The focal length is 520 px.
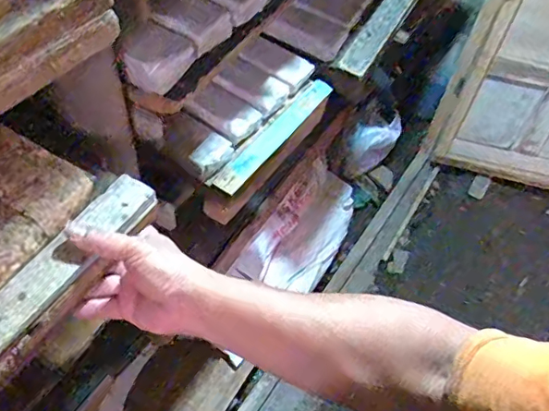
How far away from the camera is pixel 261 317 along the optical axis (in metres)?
0.436

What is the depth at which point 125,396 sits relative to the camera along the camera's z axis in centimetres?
123.6

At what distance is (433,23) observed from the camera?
1.403 meters

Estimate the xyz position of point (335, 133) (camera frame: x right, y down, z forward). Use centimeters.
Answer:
(17.8, -21.1, 154.4)

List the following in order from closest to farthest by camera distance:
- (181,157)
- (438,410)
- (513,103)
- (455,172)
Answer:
(438,410) < (181,157) < (513,103) < (455,172)

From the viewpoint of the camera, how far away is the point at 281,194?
1.457 meters

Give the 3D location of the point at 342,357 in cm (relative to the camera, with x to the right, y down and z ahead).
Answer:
(5.5, 12.4, 42.0)

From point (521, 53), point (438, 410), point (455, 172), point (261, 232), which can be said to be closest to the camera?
point (438, 410)

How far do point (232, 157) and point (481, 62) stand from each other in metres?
1.089

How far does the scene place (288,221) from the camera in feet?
4.925

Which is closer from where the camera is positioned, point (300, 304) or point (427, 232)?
point (300, 304)

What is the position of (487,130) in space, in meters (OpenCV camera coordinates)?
(0.725, -0.254, 1.793)

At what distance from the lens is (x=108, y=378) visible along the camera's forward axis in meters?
1.237

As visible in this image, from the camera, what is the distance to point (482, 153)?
1861 mm

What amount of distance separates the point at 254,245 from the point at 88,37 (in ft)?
3.299

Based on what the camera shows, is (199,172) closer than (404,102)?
Yes

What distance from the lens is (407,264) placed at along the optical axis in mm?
1740

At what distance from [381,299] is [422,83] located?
4.405ft

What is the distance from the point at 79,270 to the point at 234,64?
54.0 cm

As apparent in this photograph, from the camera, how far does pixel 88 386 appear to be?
1.218m

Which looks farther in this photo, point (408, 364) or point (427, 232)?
point (427, 232)

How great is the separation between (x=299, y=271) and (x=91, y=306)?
104.6 centimetres

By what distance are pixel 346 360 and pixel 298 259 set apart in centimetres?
110.5
